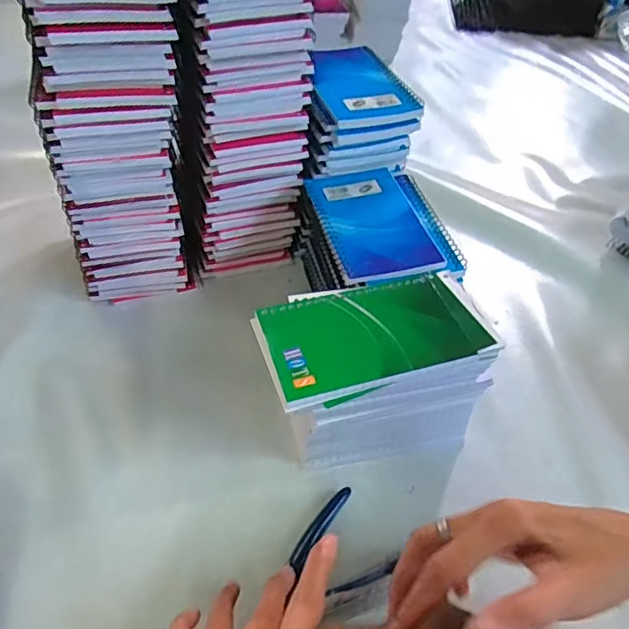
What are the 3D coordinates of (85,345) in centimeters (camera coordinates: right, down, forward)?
(-20.5, 2.8, 50.6)

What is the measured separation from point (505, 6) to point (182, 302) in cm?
95.7

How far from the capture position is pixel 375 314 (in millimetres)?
387

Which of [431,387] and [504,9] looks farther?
[504,9]

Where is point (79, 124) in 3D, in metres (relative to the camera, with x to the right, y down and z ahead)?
(-0.172, -0.138, 0.413)

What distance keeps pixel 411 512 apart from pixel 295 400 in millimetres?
148

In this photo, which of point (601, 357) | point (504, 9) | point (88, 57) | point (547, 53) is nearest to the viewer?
point (88, 57)

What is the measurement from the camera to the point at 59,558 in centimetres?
37.5

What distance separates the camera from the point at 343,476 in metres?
0.430

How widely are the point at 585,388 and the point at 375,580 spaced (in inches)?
10.63

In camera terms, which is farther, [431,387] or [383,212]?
[383,212]

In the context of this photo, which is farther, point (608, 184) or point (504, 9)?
point (504, 9)

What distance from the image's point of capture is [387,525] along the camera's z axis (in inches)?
16.16

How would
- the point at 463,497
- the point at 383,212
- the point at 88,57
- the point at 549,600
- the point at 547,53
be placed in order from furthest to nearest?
the point at 547,53
the point at 383,212
the point at 463,497
the point at 88,57
the point at 549,600

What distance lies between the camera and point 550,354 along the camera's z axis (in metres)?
0.540

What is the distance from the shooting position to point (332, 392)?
34.5 centimetres

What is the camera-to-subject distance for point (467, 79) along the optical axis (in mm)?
978

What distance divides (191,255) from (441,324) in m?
0.269

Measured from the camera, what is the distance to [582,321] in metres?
0.561

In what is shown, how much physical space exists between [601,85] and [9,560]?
3.353 ft

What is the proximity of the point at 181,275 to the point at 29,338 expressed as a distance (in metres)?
0.146

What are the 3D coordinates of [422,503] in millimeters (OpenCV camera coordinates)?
(81, 142, 425)

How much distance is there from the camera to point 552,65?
0.969m
